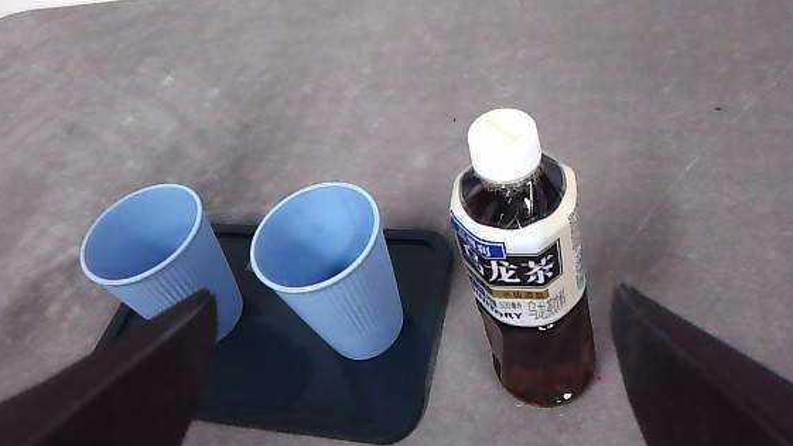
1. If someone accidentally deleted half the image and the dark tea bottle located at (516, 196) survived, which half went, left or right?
Left
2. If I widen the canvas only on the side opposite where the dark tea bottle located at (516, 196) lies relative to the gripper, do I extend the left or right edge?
Left
